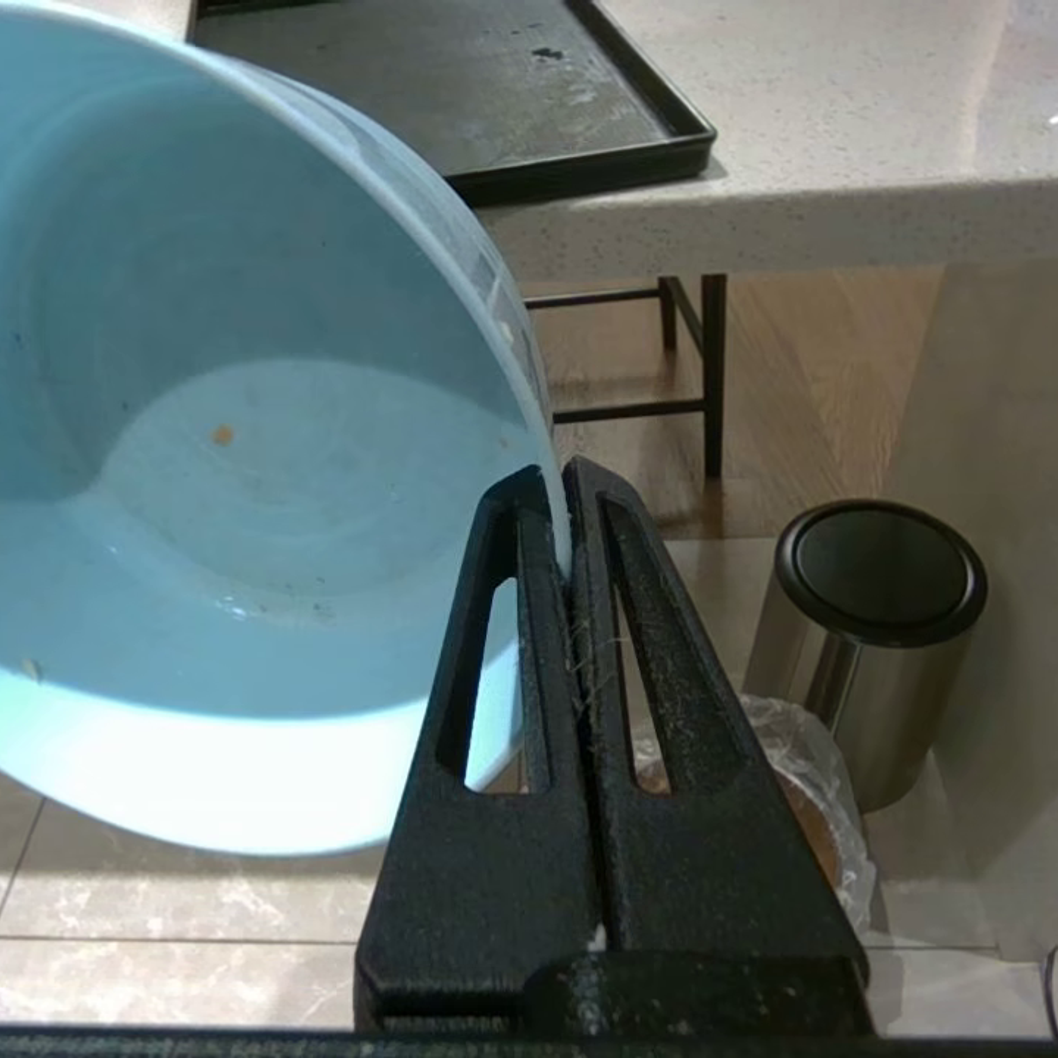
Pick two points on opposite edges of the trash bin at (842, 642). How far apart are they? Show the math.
Physical size ≈ 19.6 cm
Edge pixels: (761, 612), (950, 682)
Apparent size = √((950 - 761)² + (682 - 612)²) = 202 px
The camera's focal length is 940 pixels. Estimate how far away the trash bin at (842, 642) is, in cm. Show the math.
Depth = focal length · physical size / apparent size = 940 · 19.6 / 202 = 91.2 cm
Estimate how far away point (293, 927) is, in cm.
105.5
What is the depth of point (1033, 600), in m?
0.89
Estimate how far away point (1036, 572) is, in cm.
88.0
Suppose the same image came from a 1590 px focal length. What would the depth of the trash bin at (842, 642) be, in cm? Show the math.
Depth = focal length · physical size / apparent size = 1590 · 19.6 / 202 = 154.3 cm
